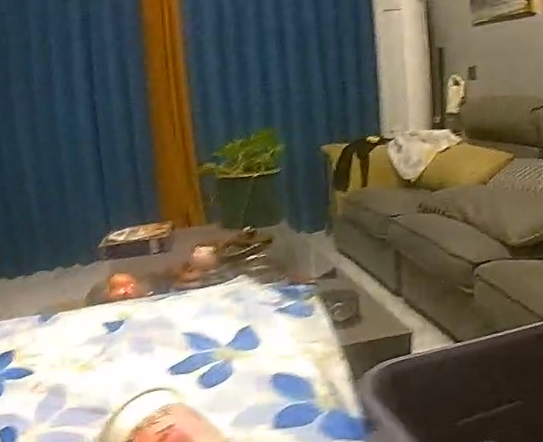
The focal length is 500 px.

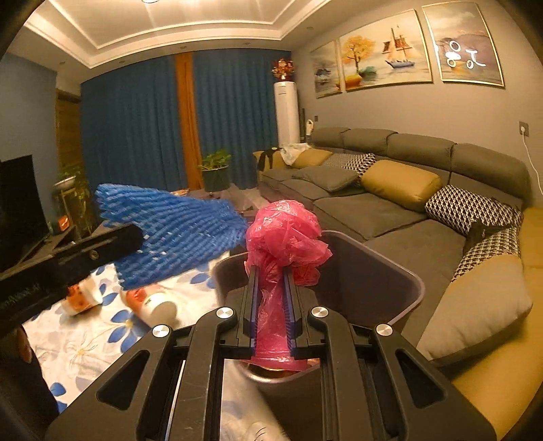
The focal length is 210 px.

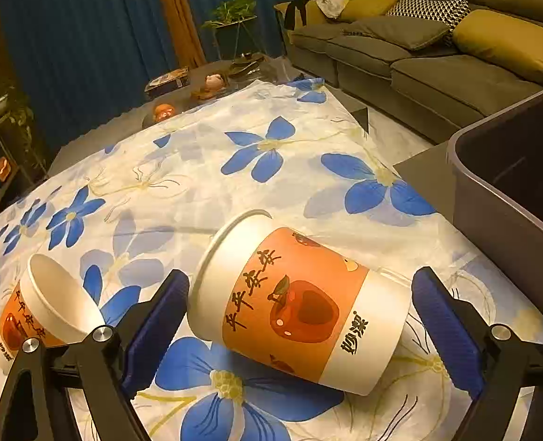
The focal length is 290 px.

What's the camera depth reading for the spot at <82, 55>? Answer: 2.12 meters
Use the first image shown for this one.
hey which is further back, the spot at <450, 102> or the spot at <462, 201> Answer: The spot at <450, 102>
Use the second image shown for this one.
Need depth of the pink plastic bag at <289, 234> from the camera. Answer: 0.11 meters
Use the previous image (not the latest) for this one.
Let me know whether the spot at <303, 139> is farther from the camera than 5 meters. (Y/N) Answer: N
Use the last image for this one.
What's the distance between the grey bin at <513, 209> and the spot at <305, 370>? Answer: 0.12 meters
